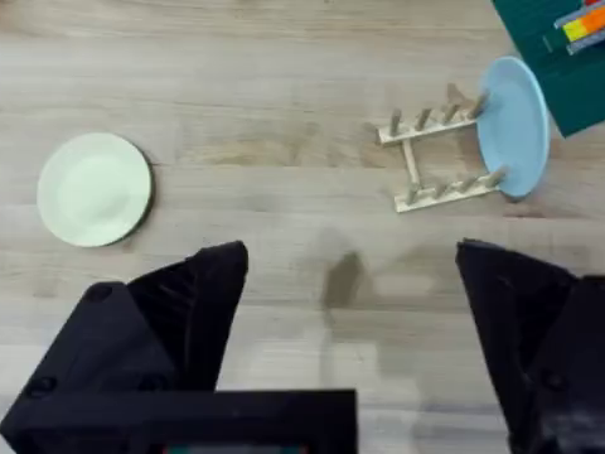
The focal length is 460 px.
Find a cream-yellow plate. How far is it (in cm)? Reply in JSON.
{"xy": [96, 189], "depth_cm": 45.7}
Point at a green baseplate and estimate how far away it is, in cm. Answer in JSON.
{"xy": [596, 63], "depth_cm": 45.0}
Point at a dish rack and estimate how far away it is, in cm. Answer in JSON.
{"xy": [446, 159], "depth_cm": 44.8}
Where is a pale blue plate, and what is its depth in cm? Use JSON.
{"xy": [517, 126], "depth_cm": 37.4}
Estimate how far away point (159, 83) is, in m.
0.475
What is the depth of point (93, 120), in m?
0.474
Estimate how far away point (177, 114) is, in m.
0.470
